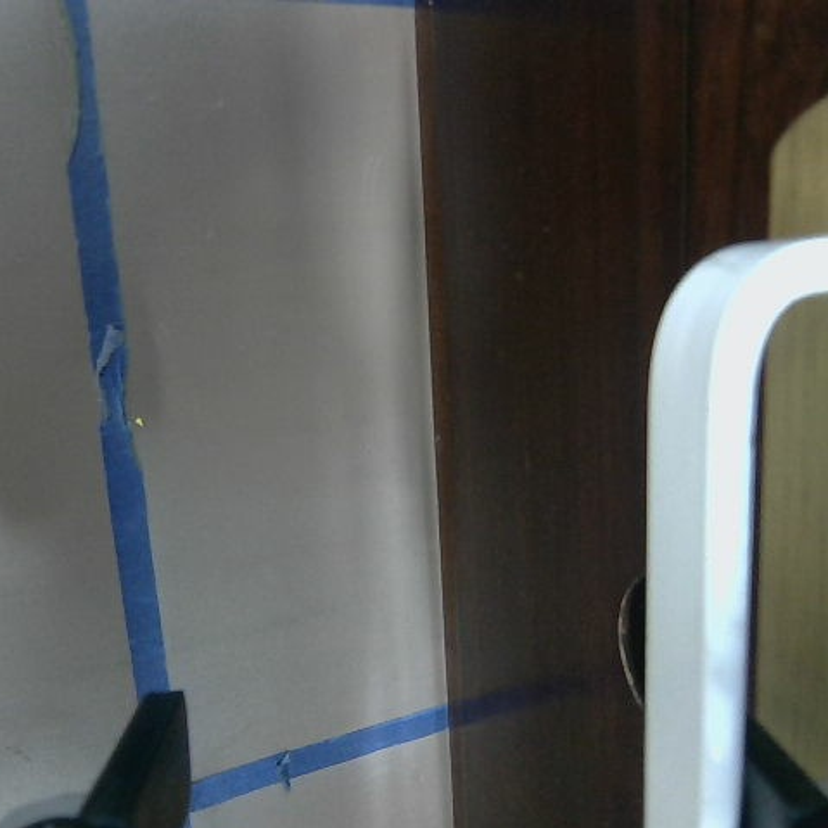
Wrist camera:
How far is the white handle at pixel (730, 301) from my fingertips? Roughly is fine. -> 10 centimetres.
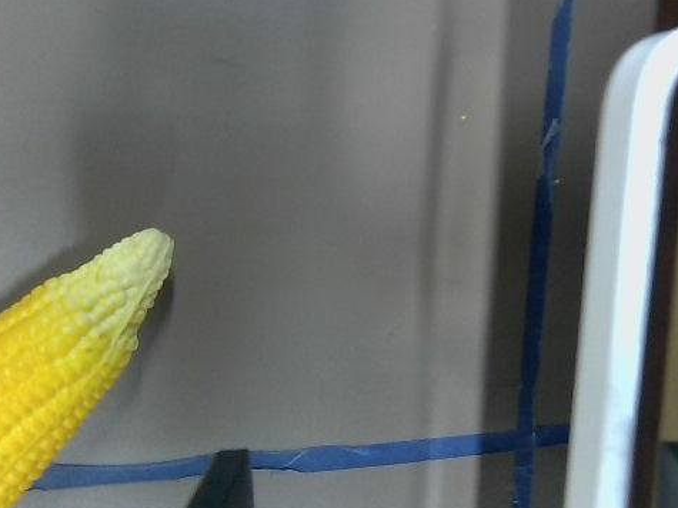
How far is the white handle at pixel (653, 64) from my fingertips? Roughly is fine. -> 11 centimetres.
